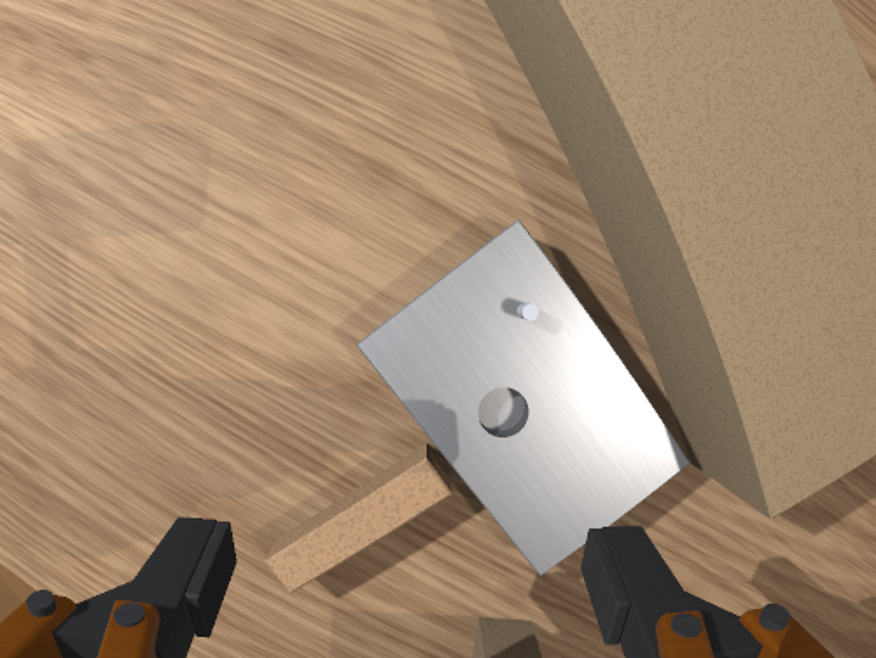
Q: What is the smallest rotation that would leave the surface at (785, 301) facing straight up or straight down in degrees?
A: around 0 degrees
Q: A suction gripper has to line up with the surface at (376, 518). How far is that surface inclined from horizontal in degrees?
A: around 0 degrees
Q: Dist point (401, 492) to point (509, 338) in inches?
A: around 2 inches
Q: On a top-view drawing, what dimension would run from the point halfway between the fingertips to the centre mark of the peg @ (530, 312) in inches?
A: around 2 inches
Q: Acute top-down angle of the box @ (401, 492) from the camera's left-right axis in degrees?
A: around 34 degrees
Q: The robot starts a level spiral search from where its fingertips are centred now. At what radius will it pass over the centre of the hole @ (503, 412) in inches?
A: around 1 inch
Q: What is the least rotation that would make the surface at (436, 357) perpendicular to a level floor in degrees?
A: around 90 degrees
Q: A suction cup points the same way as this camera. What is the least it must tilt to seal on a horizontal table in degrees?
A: around 3 degrees
